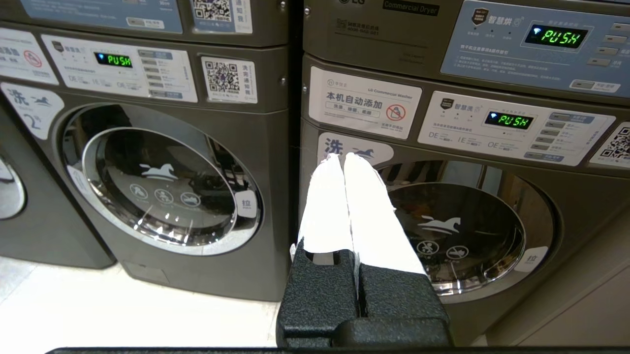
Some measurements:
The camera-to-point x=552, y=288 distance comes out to 0.87m.
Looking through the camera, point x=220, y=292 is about 1.21m away.
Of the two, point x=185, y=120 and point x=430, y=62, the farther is point x=185, y=120.
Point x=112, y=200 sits 0.93m from the camera.
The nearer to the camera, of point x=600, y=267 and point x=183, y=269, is point x=600, y=267.
